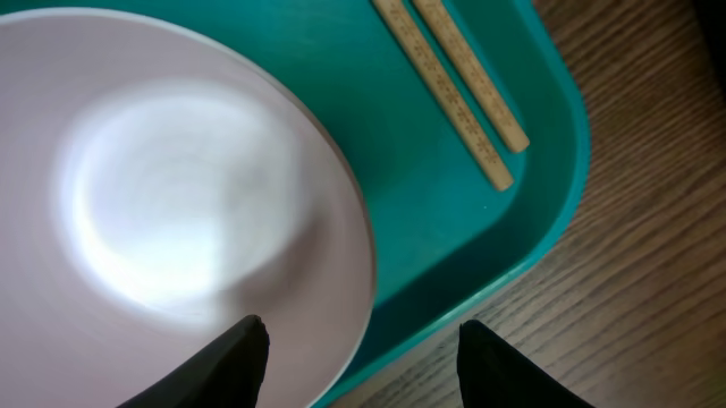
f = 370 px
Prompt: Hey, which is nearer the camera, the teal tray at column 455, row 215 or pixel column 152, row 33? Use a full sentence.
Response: In the depth comparison of the teal tray at column 455, row 215 and pixel column 152, row 33, the closer one is pixel column 152, row 33.

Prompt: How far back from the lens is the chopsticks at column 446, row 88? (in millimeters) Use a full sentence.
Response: The distance between the lens and the chopsticks at column 446, row 88 is 124 mm.

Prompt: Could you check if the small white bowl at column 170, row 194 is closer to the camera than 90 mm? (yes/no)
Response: No.

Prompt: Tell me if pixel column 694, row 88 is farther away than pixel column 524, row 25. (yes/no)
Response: Yes.

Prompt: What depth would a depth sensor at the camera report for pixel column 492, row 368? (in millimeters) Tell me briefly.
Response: Pixel column 492, row 368 sits 72 mm from the camera.

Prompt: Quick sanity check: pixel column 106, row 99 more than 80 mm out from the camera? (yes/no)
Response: Yes.

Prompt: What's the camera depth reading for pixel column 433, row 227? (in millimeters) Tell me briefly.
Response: Pixel column 433, row 227 is at a depth of 143 mm.

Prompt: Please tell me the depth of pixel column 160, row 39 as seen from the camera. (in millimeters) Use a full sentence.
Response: From the lens, pixel column 160, row 39 is about 87 mm away.

